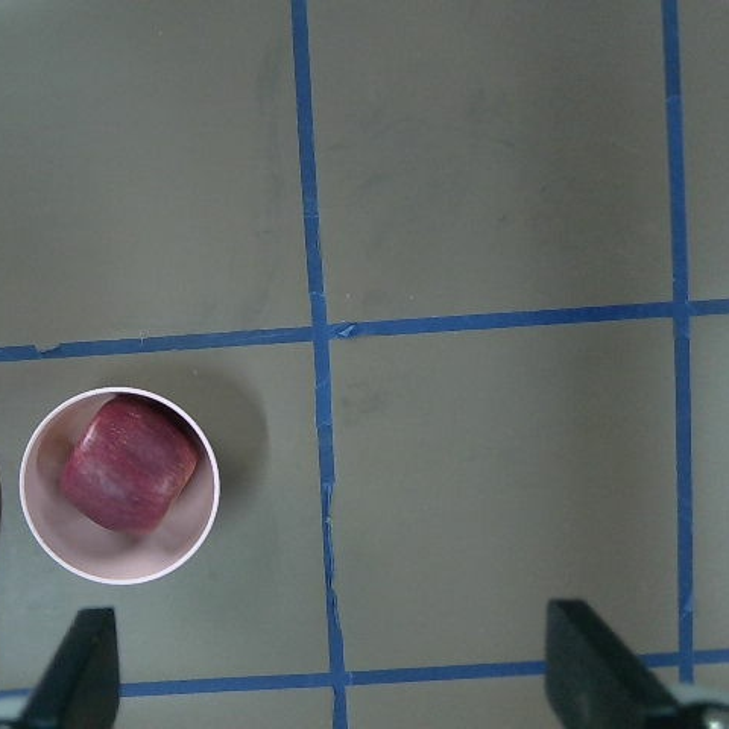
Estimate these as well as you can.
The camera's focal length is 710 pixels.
TCP to the bowl at (94, 553) along tool axis: 0.27 m
lateral correction for the bowl at (94, 553): Left: 0.13 m
